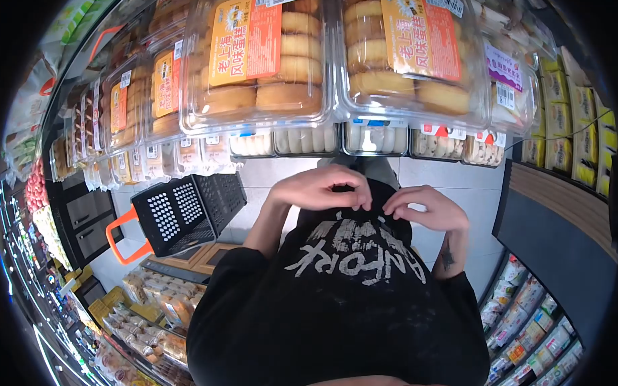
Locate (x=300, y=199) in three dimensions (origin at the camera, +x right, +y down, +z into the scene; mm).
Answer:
(-10, 9, 271)

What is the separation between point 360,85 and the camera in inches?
5.80

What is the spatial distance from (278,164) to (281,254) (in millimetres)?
973

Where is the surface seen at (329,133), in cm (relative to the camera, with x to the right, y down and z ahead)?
(4.4, -13.1, 43.7)

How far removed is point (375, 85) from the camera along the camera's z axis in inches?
5.70

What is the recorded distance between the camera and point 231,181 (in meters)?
1.186

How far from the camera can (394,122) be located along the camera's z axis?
1.301 feet

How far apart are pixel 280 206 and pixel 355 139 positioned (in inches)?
9.33

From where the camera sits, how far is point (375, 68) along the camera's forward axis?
0.141 metres

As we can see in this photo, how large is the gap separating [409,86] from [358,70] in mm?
45

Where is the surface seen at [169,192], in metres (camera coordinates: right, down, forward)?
(-0.857, -0.013, 1.054)

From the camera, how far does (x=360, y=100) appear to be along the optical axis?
0.150 m

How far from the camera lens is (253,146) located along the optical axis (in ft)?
1.807

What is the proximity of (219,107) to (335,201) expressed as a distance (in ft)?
0.566

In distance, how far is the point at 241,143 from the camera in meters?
0.553

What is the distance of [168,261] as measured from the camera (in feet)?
3.581

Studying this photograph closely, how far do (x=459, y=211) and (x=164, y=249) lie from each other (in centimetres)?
126.3
